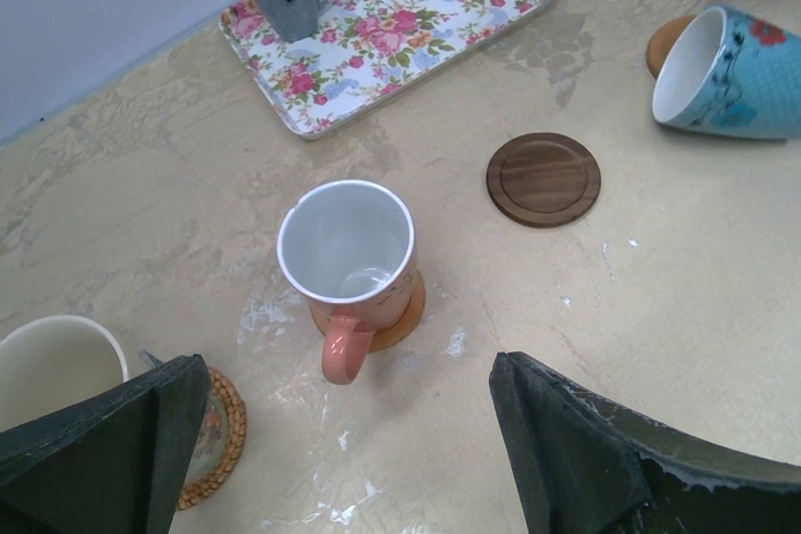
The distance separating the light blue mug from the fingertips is 37 cm.
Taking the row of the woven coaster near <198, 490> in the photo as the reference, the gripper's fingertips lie above it.
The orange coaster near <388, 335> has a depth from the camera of 37 cm.
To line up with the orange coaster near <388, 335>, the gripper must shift right.
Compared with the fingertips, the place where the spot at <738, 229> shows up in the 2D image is higher.
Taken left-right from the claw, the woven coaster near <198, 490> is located 12 cm to the left.
